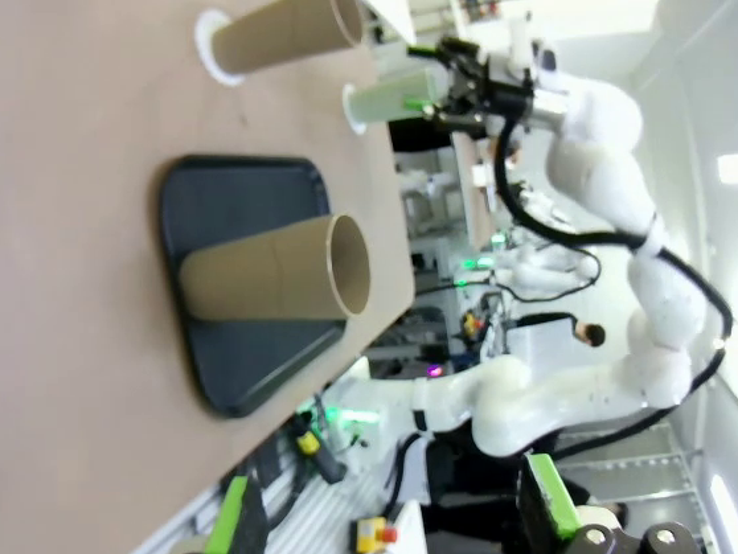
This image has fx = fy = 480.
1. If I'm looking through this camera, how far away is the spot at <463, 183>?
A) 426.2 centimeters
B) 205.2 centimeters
B) 205.2 centimeters
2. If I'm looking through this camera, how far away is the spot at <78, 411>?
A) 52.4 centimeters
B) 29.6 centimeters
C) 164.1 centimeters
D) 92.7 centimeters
B) 29.6 centimeters
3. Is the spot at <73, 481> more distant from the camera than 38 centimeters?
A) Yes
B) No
B) No
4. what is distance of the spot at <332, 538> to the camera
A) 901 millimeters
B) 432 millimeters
A) 901 millimeters
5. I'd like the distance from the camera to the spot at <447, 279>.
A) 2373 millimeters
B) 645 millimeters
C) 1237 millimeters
A) 2373 millimeters
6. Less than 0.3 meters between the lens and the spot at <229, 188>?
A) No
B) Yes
A) No
